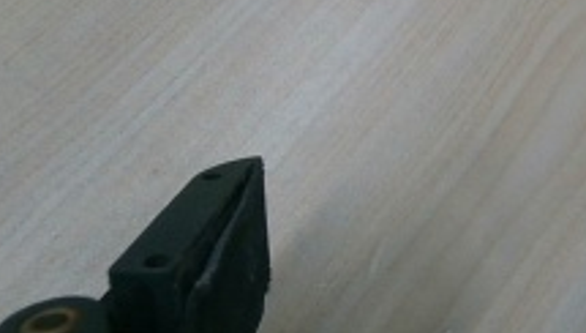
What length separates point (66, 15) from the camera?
0.15 metres

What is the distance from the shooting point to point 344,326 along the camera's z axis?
0.12m

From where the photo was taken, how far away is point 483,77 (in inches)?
5.61

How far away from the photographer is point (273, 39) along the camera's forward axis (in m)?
0.14

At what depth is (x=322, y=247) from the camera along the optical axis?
0.423 ft

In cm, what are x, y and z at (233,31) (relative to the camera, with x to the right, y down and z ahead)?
(-1.4, -3.2, 14.6)

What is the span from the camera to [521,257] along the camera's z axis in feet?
0.42

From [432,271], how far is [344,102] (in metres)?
0.04

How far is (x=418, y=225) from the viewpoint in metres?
0.13

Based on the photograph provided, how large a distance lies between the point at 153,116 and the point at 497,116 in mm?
80

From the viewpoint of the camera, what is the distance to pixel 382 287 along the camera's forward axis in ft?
0.41

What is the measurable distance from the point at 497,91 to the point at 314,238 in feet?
0.19

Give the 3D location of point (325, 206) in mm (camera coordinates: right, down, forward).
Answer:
(8, 9, 132)

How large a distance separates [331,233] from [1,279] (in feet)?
0.21

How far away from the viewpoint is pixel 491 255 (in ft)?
0.42

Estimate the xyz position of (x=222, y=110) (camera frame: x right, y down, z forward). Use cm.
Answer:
(-1.5, -1.3, 13.9)

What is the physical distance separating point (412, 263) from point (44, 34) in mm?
97

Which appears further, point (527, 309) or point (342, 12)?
point (342, 12)

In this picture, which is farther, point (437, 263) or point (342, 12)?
point (342, 12)

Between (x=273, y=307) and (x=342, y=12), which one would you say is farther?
(x=342, y=12)

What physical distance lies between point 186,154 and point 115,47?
0.03 m
